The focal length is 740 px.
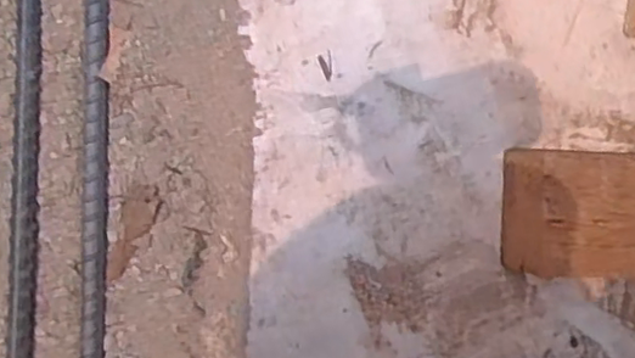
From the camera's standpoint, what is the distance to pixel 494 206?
0.415 m

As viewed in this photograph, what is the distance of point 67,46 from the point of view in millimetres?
370

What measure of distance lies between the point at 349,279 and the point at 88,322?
138 millimetres

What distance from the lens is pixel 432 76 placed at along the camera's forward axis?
1.333ft

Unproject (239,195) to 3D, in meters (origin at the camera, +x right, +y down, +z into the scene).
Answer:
(-0.042, 0.009, 0.394)

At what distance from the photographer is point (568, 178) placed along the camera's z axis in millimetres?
369

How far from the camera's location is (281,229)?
1.305 feet

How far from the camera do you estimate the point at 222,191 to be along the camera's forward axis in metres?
0.392

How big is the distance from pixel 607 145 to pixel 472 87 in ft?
0.285

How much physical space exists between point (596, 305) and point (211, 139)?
0.239 metres

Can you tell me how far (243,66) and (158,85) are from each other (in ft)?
0.151

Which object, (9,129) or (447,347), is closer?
(9,129)

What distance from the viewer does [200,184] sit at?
38.9 cm

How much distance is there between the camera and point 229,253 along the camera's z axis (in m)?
0.394

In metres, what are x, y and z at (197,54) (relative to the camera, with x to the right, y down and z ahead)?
(-0.063, -0.066, 0.383)

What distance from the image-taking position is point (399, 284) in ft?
1.340

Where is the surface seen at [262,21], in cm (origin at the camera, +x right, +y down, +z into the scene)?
(-3.0, -8.5, 39.1)

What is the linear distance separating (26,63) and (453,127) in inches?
8.97

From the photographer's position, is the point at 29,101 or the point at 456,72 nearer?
the point at 29,101

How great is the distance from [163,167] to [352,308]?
12.8cm

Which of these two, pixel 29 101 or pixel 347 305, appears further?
pixel 347 305
